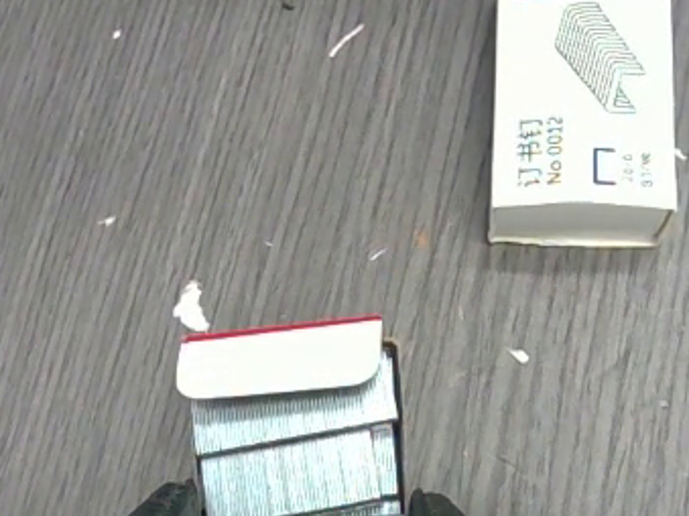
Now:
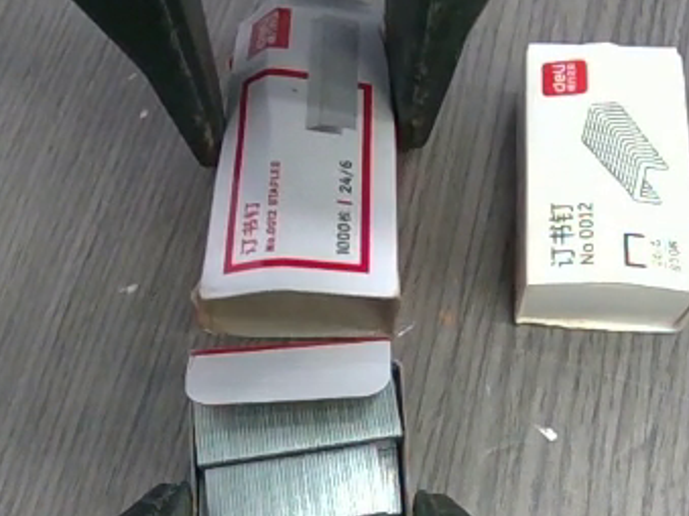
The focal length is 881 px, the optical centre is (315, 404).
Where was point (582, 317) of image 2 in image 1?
[556, 235]
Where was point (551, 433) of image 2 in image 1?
[523, 355]
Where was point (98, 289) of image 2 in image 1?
[78, 222]
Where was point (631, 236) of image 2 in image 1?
[601, 151]
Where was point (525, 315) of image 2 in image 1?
[498, 235]
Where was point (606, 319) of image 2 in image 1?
[581, 236]
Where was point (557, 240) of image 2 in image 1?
[525, 159]
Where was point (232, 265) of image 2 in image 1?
moved
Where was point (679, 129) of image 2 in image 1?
[660, 26]
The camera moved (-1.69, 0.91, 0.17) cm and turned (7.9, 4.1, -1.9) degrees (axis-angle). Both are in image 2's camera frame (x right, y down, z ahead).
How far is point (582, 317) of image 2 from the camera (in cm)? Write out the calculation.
Same point in image 1: (556, 235)
Lens distortion: small
Corrected for the turn = (556, 235) rotated by (-7.9, -4.1, 1.9) degrees = (489, 367)
Disparity in x = 489 - 582 = -93 px
Pixels from centre = 489 - 315 = 174 px
Depth = (focal length * move right - pixels from centre * move ahead) / disparity = (881 * (-1.69) - 174 * 0.17) / (-93) = (-1488.89 - 29.58) / (-93) = -1518.47 / (-93) = 16.3 cm
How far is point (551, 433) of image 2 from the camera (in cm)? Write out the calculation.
Same point in image 1: (523, 355)
Lens distortion: small
Corrected for the turn = (523, 355) rotated by (-7.9, -4.1, 1.9) degrees = (457, 482)
Disparity in x = 457 - 551 = -94 px
Pixels from centre = 457 - 315 = 142 px
Depth = (focal length * move right - pixels from centre * move ahead) / disparity = (881 * (-1.69) - 142 * 0.17) / (-94) = (-1488.89 - 24.14) / (-94) = -1513.03 / (-94) = 16.1 cm
